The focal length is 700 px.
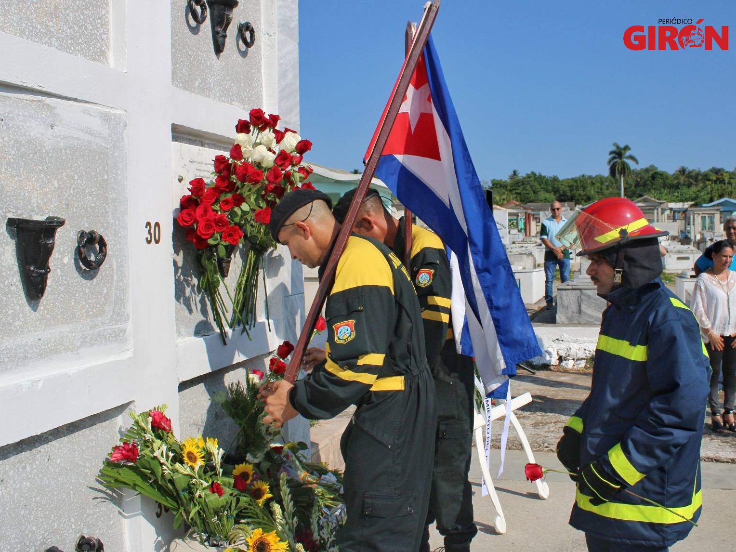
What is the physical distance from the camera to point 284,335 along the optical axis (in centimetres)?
408

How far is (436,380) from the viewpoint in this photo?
3.55m

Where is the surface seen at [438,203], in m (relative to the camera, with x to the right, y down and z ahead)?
(0.33, -0.34, 3.28)

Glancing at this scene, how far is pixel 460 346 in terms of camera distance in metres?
3.44

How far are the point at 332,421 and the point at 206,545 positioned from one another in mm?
2828

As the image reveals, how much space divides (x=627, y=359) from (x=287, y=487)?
160cm

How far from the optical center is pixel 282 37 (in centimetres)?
400

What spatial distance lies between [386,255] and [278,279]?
1395mm

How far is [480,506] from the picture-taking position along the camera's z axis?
15.2 feet

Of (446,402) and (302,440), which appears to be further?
(302,440)

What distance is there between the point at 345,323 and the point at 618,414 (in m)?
1.04

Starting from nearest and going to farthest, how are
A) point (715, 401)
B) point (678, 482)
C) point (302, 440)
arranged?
point (678, 482) → point (302, 440) → point (715, 401)

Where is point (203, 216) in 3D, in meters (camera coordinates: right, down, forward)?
(-0.69, -0.25, 2.94)

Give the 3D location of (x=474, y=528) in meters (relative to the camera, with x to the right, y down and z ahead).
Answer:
(0.55, 1.29, 3.56)

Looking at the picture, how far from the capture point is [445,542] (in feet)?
11.6

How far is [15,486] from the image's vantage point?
7.48 feet

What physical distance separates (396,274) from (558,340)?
276 inches

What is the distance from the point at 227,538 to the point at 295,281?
175 centimetres

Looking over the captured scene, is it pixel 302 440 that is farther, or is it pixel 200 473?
pixel 302 440

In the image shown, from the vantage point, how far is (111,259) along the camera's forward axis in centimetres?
268

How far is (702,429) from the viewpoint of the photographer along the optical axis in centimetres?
239

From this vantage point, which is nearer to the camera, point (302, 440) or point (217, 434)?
point (217, 434)

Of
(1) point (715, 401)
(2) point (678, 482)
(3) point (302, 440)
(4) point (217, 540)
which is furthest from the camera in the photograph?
(1) point (715, 401)
